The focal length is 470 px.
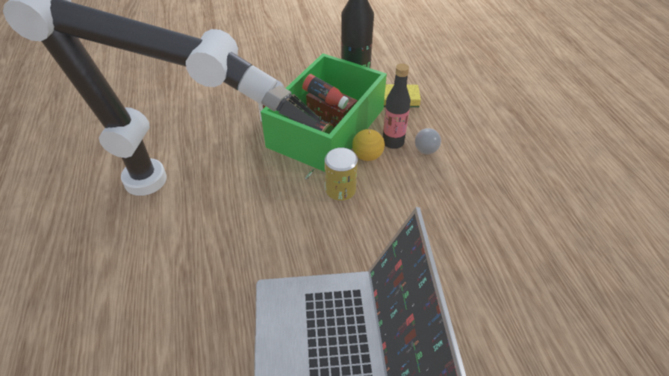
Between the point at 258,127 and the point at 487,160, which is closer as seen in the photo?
the point at 487,160

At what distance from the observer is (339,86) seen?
1.374 meters

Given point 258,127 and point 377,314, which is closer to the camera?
point 377,314

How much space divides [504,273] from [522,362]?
18.9 centimetres

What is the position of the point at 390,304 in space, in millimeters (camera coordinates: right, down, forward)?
(102, 212, 866)

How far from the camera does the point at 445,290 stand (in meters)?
0.966

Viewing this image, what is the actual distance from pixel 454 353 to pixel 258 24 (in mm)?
1372

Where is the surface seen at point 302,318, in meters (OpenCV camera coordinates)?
(-0.061, 0.251, 0.912)

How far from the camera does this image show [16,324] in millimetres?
915

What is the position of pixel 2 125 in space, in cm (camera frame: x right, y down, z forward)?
(-91.6, -17.2, 130.9)

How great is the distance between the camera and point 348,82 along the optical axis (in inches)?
52.98

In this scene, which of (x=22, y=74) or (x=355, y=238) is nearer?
(x=355, y=238)

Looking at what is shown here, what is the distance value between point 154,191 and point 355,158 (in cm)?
48.9

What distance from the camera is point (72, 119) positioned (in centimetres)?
132.7

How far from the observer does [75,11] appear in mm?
837

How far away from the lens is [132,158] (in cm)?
107.2

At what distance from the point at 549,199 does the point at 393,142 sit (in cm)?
40.1

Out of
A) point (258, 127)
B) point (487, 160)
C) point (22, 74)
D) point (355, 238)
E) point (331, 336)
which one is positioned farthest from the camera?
point (22, 74)

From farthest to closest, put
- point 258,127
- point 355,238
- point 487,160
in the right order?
point 258,127, point 487,160, point 355,238

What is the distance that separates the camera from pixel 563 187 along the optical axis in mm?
1157

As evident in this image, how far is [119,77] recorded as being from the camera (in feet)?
4.801

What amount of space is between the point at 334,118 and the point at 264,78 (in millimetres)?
384

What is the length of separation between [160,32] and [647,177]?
117.1 centimetres
